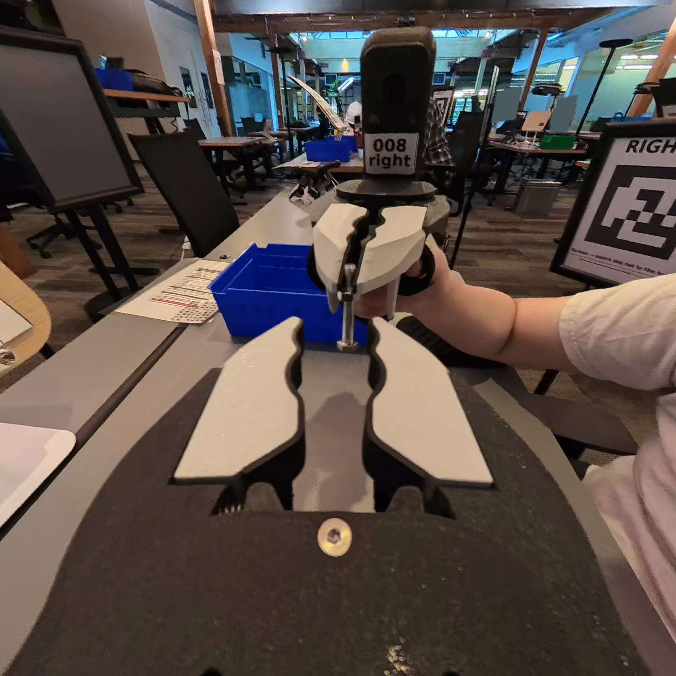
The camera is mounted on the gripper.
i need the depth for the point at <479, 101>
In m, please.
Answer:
4.96
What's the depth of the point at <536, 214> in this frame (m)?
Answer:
3.71
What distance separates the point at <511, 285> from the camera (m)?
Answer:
2.22
